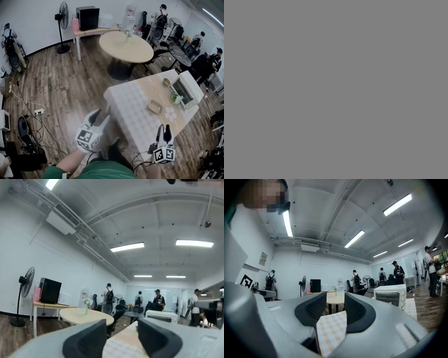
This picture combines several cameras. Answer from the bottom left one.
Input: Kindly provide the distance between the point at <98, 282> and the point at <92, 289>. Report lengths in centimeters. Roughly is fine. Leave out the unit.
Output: 52
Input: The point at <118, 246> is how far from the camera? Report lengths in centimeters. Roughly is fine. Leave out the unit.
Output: 267
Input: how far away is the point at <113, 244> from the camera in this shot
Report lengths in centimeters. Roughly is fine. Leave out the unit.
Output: 389
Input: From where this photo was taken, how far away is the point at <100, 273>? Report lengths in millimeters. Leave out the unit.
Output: 4054
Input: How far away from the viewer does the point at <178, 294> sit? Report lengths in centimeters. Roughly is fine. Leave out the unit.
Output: 385
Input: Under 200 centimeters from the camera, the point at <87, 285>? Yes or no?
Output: no
